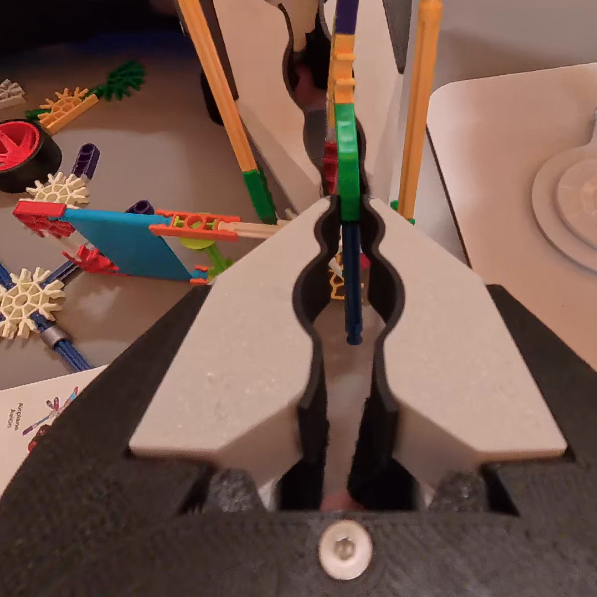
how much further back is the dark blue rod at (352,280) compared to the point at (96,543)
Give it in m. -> 0.092 m
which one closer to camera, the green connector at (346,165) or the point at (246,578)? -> The point at (246,578)
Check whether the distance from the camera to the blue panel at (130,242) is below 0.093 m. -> No
